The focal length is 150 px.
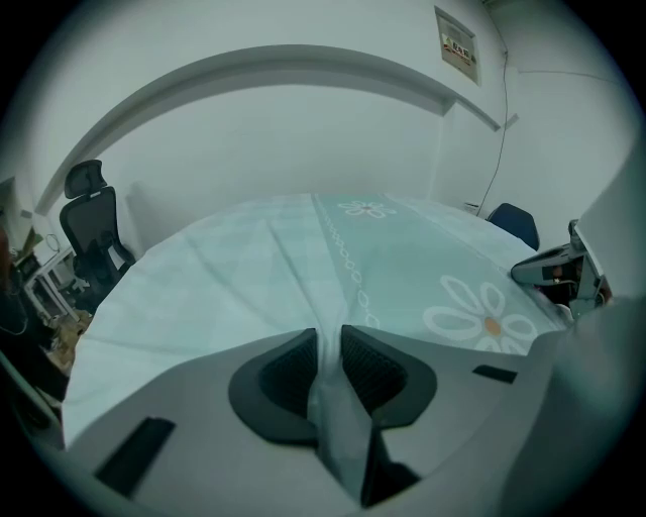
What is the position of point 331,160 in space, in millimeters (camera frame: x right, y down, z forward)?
(47, -552, 791)

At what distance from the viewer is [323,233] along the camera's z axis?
24.7 cm

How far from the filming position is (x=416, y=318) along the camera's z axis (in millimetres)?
114

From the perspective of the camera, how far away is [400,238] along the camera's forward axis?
0.771ft

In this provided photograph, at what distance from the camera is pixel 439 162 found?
849mm

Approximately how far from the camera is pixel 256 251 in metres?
0.202

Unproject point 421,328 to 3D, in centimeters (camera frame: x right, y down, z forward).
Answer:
(8.0, 6.0, 10.5)

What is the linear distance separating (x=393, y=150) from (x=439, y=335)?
1071 mm

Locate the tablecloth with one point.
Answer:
[302,264]

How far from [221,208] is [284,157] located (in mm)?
492

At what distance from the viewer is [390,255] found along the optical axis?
0.193m

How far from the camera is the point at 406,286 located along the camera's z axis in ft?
0.480

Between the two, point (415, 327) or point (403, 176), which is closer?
point (415, 327)

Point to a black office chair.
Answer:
[89,227]

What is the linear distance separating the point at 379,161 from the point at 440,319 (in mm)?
998

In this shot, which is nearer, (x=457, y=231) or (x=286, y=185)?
(x=457, y=231)

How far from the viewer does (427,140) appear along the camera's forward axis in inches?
30.47

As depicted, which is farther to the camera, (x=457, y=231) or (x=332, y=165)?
(x=332, y=165)

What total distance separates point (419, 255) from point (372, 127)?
92.6 centimetres
